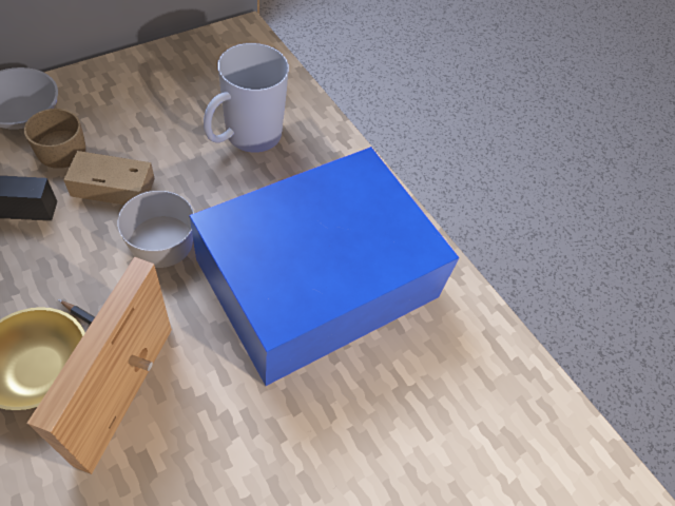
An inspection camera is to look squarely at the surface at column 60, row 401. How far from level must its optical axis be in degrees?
89

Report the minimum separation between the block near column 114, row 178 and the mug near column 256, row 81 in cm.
7.8

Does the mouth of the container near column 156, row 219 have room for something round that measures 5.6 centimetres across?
Yes

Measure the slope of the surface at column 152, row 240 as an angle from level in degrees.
0

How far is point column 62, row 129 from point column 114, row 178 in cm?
13.5

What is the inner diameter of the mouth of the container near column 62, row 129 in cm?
6.2

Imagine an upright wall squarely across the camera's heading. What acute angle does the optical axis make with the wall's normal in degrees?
56

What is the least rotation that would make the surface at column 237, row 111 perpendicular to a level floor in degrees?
3

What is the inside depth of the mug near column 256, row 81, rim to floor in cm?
11.1

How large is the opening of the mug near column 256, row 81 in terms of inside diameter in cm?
8.6

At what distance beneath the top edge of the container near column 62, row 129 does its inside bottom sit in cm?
3.6

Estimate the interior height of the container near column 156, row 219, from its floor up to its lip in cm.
4.3

